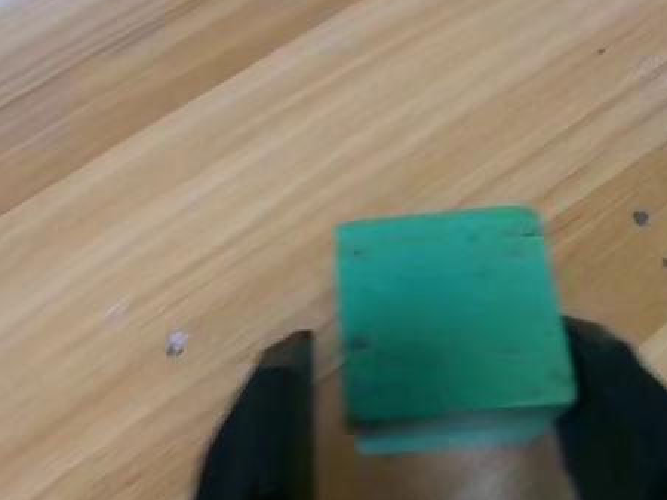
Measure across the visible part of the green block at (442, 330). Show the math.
Physical span ≈ 4.0 cm
Endpoints: (344, 340), (562, 319)
Span in the image = sqrt((562 - 344)^2 + (340 - 319)^2) = 219 px
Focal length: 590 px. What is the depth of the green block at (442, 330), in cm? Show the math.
Distance = focal length * physical span / span in the image = 590 * 4.0 / 219 = 10.8 cm
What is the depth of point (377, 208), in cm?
16.0
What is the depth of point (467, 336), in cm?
10.6
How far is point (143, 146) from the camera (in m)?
0.17
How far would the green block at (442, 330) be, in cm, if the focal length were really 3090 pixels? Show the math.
Distance = focal length * physical span / span in the image = 3090 * 4.0 / 219 = 56.4 cm
